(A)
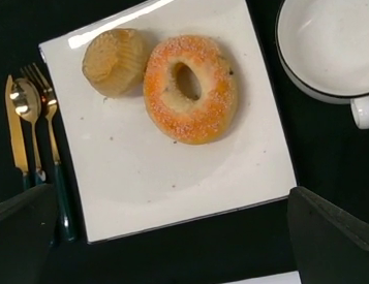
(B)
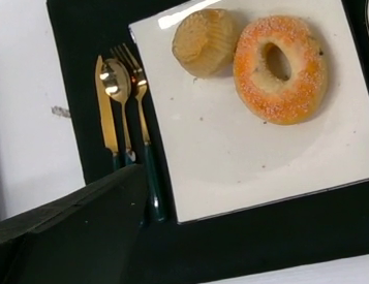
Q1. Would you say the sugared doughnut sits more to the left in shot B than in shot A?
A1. no

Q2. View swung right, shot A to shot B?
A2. no

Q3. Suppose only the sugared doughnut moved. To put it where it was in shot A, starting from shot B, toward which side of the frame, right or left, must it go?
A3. left

